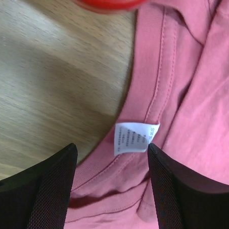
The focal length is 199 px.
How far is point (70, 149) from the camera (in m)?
0.13
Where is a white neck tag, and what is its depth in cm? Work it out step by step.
Pixel: (133, 137)
Opposite edges: (114, 139), (152, 139)
Size in pixels = 152 - 114 = 38 px
Real size ~ 3.0 cm
Depth = focal length * real size / size in pixels = 199 * 3.0 / 38 = 15.7 cm
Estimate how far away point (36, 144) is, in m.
0.14
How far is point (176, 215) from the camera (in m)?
0.07
